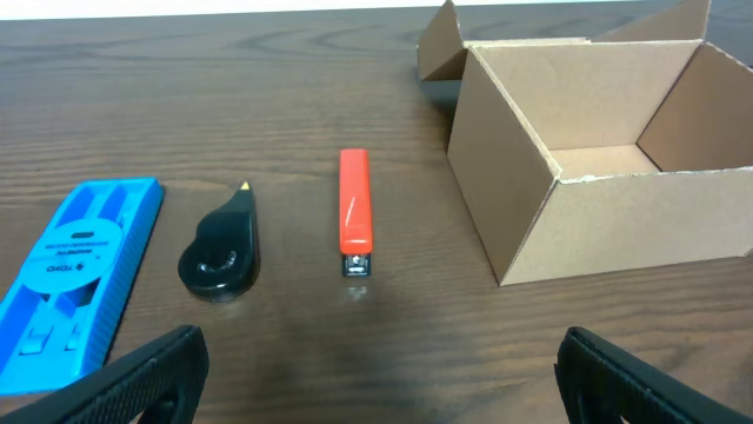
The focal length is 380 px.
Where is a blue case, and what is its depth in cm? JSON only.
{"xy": [71, 277], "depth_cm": 21.4}
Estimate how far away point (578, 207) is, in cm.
19.6
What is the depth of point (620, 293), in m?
0.253
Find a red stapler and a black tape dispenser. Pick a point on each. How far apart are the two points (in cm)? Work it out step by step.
Red stapler: at (354, 212), depth ≈ 23.7 cm
Black tape dispenser: at (221, 245), depth ≈ 24.0 cm
Gap across the image ≈ 8.7 cm
Depth gap = 24.0 - 23.7 = 0.3 cm
Straight-line distance = sqrt(gap across the image^2 + depth gap^2) = sqrt(8.7^2 + 0.3^2) = 8.7 cm
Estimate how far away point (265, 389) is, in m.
0.204
